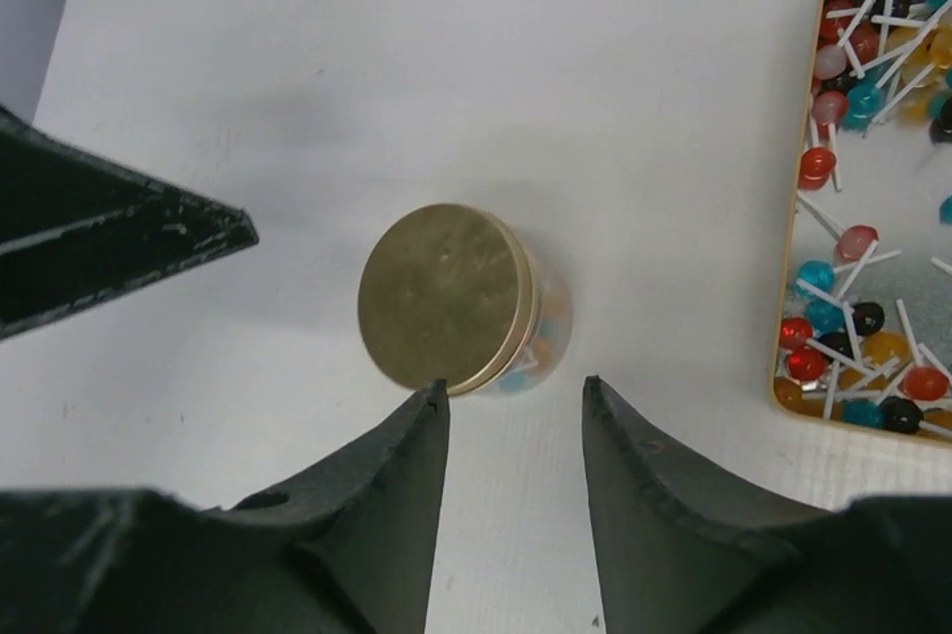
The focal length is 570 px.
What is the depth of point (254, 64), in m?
0.425
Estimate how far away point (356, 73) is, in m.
0.382
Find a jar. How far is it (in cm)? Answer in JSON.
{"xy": [463, 303], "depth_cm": 23.7}
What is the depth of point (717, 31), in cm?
28.9
